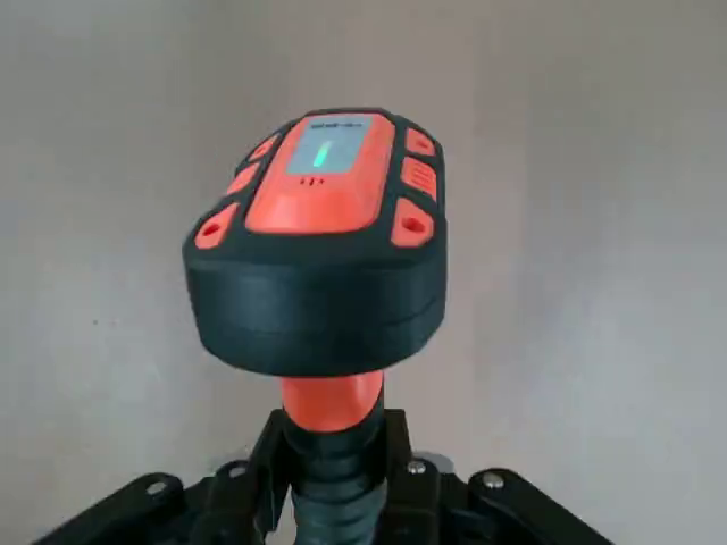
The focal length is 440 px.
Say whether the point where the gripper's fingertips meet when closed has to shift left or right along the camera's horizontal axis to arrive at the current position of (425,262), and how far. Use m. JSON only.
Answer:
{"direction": "right", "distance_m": 0.022}

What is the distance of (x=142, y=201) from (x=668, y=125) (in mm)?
362

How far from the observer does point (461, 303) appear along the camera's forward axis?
12.28 inches

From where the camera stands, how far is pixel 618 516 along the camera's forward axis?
0.330 meters

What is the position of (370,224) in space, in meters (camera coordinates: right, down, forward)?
(0.001, -0.012, 0.107)

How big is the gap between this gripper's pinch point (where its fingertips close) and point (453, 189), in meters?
0.196

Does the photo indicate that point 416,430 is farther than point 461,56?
Yes

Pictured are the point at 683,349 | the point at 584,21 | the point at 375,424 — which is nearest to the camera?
the point at 375,424

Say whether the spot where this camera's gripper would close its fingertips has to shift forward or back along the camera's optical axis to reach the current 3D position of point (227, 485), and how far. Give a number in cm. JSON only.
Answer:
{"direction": "back", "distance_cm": 5.2}

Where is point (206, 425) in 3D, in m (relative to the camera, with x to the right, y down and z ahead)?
(-0.121, 0.115, 0.333)

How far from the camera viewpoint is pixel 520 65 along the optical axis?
287 mm

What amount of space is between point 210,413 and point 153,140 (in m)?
0.203

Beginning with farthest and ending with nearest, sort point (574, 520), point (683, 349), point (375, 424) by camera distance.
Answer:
1. point (683, 349)
2. point (375, 424)
3. point (574, 520)

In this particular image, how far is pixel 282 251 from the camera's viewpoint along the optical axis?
0.326 ft

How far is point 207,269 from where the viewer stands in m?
0.100

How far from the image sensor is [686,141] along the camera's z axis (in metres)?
0.290

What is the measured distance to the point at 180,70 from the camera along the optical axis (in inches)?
11.66

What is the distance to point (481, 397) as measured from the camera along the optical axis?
1.054 feet

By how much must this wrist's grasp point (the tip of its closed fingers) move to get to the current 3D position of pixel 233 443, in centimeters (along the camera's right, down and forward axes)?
(-9.2, 7.4, 17.8)

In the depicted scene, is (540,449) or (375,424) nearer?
(375,424)

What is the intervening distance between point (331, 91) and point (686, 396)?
332 millimetres

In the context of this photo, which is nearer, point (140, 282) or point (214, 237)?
point (214, 237)

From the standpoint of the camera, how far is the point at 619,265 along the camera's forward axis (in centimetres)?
30.3

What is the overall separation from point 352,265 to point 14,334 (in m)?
0.352

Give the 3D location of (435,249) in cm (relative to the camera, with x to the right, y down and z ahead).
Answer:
(1.7, -0.6, 10.4)

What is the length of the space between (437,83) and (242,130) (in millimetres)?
136

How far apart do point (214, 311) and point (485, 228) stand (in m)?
0.237
